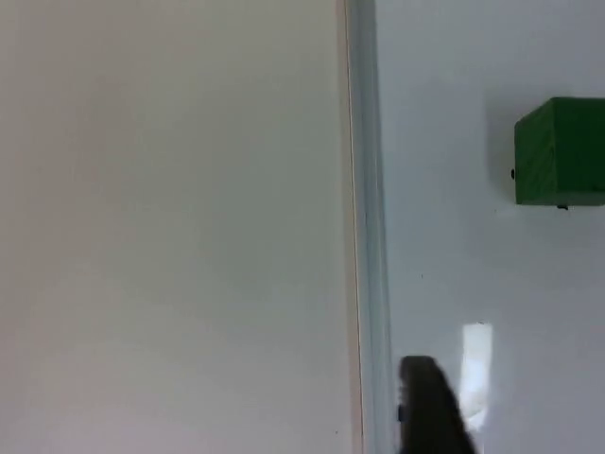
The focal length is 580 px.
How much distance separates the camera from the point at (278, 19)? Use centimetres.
About 35 cm.

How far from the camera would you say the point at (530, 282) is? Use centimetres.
About 34 cm.

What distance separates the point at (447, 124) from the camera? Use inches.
About 14 in.

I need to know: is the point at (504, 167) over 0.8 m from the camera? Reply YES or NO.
NO.

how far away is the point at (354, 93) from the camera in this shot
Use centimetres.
About 34 cm.

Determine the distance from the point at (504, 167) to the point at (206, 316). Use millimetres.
About 193 mm.

